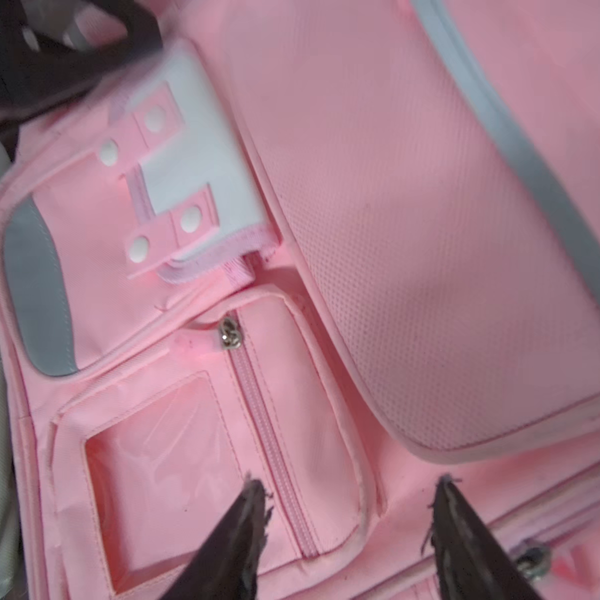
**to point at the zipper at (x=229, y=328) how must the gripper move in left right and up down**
Move 5.4 centimetres to the left and 1.0 centimetres up to align with the zipper at (x=229, y=328).

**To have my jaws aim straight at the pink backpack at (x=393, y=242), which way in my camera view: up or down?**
Shift up.

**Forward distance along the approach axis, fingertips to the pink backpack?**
Close to 6.5 centimetres.

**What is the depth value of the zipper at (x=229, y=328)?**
It's roughly 15.3 centimetres from the lens.

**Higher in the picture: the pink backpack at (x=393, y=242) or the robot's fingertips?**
The pink backpack at (x=393, y=242) is higher in the picture.

